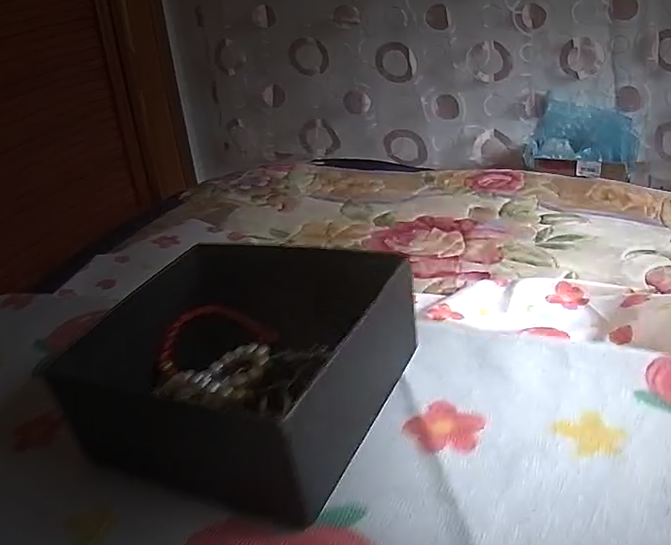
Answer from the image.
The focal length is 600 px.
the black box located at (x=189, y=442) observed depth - 8.3 in
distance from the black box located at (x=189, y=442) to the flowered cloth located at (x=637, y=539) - 6.7 in
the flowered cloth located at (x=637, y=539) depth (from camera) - 7.2 in
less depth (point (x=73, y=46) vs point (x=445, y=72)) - point (x=73, y=46)
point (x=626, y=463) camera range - 8.5 in
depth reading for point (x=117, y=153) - 52.3 in
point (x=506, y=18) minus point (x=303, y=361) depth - 60.8 in
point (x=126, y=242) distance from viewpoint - 45.4 in
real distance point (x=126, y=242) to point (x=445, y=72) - 50.6 in
